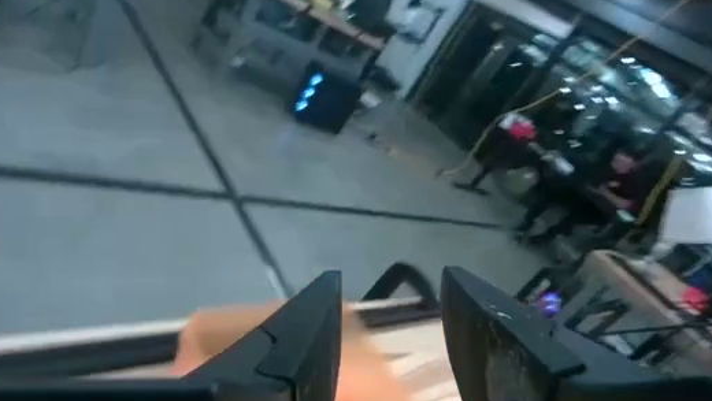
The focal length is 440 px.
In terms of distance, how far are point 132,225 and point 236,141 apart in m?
1.238

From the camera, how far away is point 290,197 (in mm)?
2732

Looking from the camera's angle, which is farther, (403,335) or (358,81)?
(358,81)

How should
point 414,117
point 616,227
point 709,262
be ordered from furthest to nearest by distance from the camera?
point 414,117, point 616,227, point 709,262

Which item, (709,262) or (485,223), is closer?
(709,262)

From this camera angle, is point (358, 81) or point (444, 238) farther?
point (358, 81)

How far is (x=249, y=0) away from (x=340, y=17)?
2.540ft

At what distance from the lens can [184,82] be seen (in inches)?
126.85

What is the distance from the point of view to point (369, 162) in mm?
4044

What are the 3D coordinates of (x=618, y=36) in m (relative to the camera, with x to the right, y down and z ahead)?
(2.577, -1.616, 4.354)

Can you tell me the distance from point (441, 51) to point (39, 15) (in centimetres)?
399.8

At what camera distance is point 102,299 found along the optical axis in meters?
1.451

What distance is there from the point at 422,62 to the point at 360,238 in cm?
307.4

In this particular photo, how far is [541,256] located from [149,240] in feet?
12.712

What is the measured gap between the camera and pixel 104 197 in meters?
1.843

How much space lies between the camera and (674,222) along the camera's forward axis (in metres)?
1.830

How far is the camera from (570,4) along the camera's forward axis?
15.100 ft

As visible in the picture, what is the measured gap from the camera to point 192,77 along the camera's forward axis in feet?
11.148

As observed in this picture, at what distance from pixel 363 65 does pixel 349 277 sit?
8.062 ft

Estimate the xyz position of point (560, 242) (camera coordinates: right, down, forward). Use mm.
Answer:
(1984, 413, 4280)

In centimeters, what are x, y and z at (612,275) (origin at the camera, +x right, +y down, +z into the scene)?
(101.7, 29.9, 174.0)

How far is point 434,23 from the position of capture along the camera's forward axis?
488.0cm

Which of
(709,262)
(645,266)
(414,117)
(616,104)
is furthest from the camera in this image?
(414,117)
